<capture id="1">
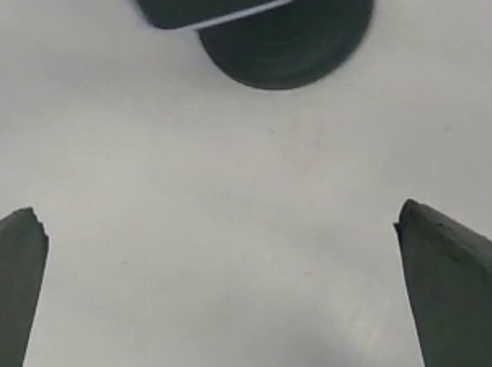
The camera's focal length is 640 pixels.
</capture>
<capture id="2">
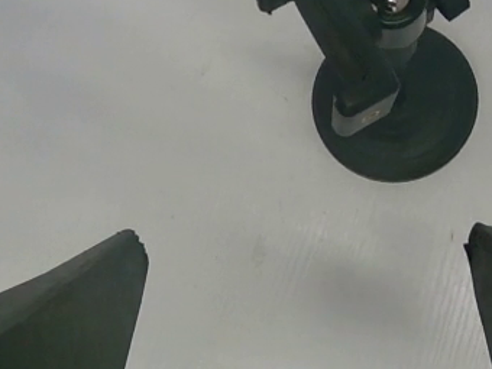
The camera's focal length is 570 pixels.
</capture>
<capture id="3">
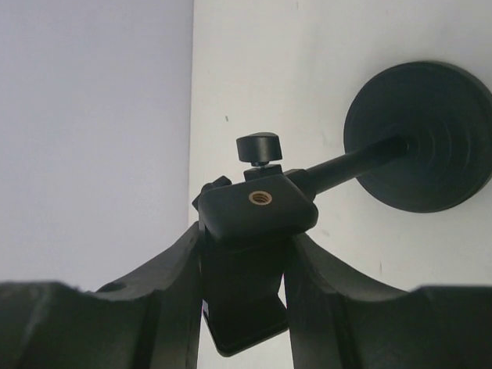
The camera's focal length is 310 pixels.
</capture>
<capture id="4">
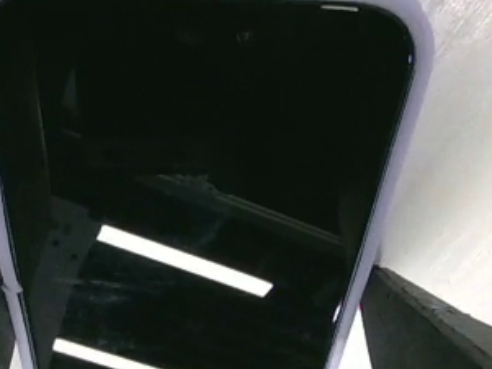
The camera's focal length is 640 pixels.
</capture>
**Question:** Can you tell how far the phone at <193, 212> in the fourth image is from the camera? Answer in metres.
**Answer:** The camera is 0.123 m from the phone at <193, 212> in the fourth image.

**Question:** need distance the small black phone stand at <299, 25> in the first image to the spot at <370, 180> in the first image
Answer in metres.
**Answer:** 0.099 m or so.

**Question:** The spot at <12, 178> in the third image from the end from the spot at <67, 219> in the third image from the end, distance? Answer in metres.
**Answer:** Best guess: 0.056 m.

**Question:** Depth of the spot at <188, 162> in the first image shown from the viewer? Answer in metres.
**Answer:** Roughly 0.388 m.

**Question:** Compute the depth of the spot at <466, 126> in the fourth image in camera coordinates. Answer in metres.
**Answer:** Roughly 0.126 m from the viewpoint.

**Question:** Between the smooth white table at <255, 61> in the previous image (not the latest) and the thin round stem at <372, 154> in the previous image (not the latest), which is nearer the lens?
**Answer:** The thin round stem is closer.

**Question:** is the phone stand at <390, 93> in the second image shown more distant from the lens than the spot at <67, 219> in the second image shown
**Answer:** no

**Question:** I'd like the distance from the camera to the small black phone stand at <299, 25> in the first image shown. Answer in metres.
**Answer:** 0.370 m or so.

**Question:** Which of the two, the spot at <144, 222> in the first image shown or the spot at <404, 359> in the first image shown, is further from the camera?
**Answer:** The spot at <144, 222> in the first image shown, I'd say.

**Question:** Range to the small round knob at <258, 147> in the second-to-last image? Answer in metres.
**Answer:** Depth: 0.148 m.

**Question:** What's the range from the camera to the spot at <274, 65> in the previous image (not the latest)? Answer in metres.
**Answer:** It's 0.331 m away.

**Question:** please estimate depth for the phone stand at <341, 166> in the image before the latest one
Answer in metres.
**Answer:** 0.180 m or so.

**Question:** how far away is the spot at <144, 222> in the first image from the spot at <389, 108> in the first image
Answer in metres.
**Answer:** 0.159 m or so.

